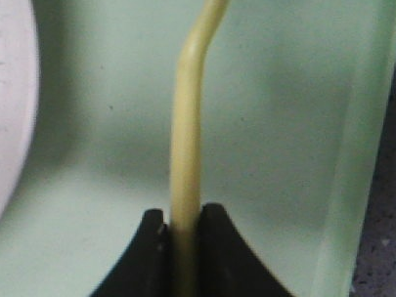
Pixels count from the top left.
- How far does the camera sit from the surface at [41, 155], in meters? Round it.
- In this image, the depth of the surface at [41, 155] is roughly 0.17 m.
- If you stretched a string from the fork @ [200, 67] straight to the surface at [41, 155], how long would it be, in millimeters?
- distance from the fork @ [200, 67] to the surface at [41, 155] is roughly 87 mm
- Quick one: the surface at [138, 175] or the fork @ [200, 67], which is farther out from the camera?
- Between the fork @ [200, 67] and the surface at [138, 175], the greater distance from the camera belongs to the surface at [138, 175].
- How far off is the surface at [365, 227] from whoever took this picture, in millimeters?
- The surface at [365, 227] lies at roughly 195 mm from the camera.
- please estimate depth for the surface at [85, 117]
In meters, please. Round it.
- The surface at [85, 117] appears at a camera distance of 0.17 m.
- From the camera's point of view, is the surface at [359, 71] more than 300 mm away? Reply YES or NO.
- NO
